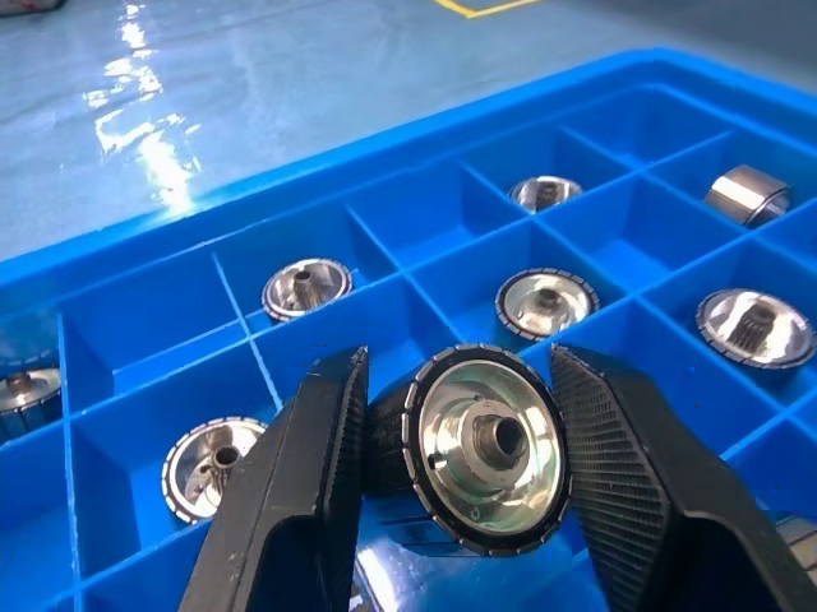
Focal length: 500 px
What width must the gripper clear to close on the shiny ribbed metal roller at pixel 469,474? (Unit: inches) 1.3 inches
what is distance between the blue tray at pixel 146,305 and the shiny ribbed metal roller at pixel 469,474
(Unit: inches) 5.8 inches
